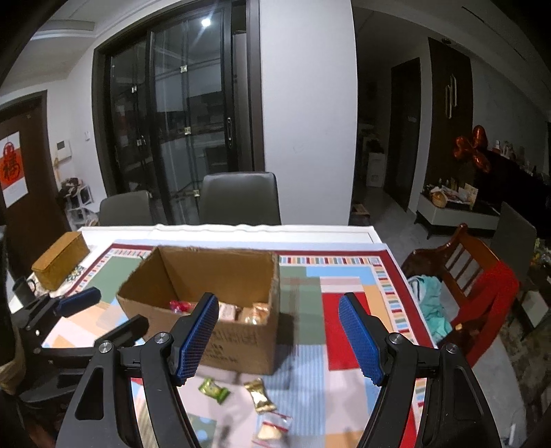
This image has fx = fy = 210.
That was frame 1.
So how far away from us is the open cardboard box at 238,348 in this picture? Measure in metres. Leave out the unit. 0.24
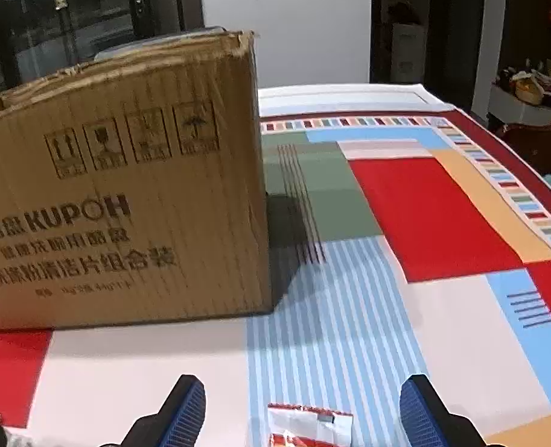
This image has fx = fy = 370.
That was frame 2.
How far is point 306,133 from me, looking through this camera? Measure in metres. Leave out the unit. 0.45
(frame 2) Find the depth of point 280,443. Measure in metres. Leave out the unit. 0.15
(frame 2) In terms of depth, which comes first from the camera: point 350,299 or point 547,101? point 350,299
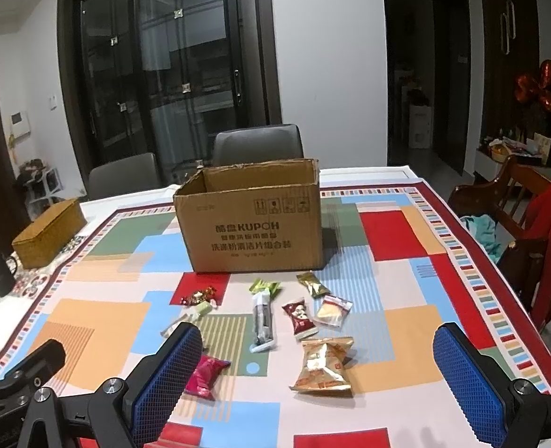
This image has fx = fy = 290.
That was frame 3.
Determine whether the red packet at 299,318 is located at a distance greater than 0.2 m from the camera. yep
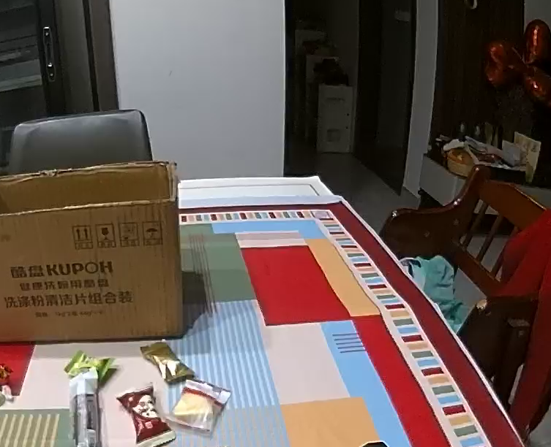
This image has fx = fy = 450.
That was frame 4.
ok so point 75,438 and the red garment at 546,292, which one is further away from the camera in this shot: red garment at 546,292
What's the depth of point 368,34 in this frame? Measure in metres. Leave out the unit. 3.37
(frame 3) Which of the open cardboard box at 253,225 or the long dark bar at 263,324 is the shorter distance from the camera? long dark bar
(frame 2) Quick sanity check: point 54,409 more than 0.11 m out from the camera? yep
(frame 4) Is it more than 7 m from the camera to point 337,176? nope
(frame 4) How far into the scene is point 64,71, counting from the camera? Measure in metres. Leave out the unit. 1.49
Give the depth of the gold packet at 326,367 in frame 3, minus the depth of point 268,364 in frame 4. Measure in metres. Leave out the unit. -0.15
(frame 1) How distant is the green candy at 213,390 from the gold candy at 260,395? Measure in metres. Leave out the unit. 0.07
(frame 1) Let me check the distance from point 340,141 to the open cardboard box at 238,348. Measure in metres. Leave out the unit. 1.30
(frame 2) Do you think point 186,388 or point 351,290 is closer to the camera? point 186,388
